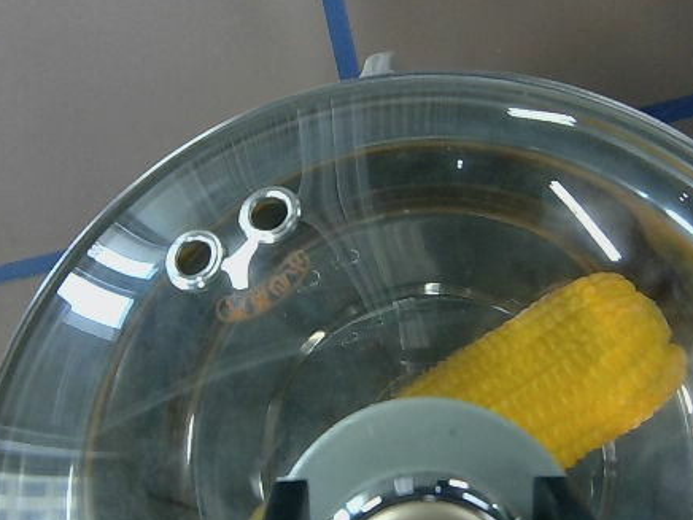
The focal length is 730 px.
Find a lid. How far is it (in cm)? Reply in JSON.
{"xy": [348, 231], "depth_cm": 24.3}
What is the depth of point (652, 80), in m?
0.328
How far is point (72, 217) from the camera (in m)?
0.348
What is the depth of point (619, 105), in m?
0.197
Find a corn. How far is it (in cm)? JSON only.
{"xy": [585, 363], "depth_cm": 22.4}
